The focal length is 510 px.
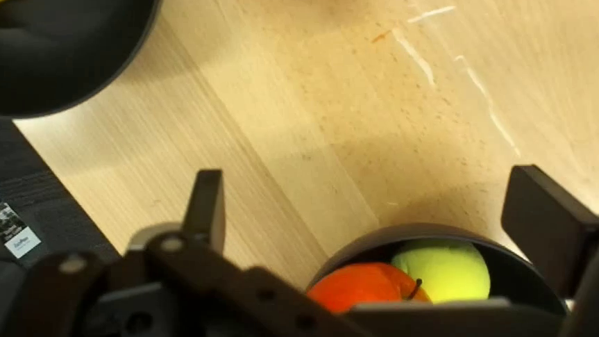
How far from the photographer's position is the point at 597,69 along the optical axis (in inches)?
12.41

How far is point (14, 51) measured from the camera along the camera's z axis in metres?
0.317

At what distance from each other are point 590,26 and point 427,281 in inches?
7.32

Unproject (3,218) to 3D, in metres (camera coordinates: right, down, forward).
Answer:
(-0.713, 0.121, 1.215)

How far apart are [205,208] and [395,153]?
0.739 feet

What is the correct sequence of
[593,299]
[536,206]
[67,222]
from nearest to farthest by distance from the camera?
[593,299] → [536,206] → [67,222]

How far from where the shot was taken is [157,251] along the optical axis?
104 millimetres

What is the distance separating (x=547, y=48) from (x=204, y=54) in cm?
21.4

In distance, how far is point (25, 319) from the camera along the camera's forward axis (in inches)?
3.39

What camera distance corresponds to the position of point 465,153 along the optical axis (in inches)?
13.07

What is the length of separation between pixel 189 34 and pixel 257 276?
0.270 meters

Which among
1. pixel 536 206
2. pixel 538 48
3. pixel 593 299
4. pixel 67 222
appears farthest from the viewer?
pixel 67 222

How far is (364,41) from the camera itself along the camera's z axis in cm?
32.3

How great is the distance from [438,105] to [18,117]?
0.247 meters

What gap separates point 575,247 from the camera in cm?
12.3

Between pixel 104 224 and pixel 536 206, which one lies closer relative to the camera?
pixel 536 206

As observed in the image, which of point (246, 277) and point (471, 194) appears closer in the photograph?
point (246, 277)

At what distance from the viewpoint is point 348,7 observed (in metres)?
0.320

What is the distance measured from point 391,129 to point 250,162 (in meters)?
0.095

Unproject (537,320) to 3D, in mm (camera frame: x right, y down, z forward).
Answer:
(42, 27, 90)

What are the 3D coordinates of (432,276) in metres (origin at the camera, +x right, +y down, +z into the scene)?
(0.088, 0.072, 0.339)

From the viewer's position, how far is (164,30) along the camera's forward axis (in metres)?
0.332

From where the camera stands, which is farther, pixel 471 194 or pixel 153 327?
pixel 471 194
